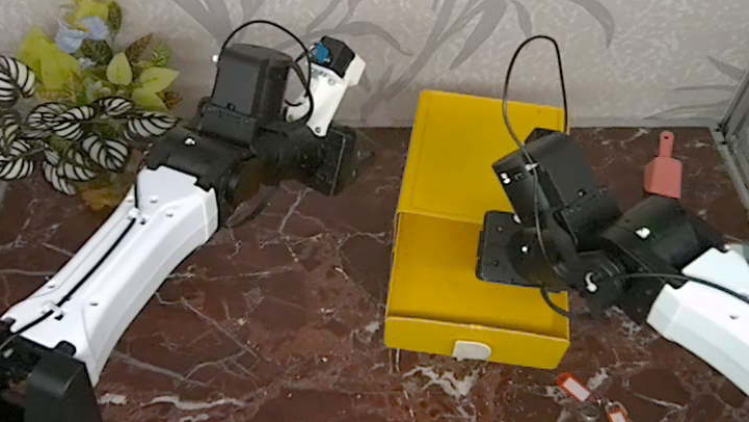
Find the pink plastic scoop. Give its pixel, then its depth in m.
(663, 175), 1.151 m
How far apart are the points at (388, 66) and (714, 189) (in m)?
0.527
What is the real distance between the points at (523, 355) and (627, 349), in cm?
27.9
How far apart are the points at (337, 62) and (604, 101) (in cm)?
67.2
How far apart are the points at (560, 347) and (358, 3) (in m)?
0.581
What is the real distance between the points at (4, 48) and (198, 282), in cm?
46.7
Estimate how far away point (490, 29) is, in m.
1.145
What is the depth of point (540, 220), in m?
0.601
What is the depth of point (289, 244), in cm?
108.7
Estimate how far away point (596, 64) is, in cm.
119.9
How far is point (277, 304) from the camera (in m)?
1.026
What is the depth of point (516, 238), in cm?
68.8
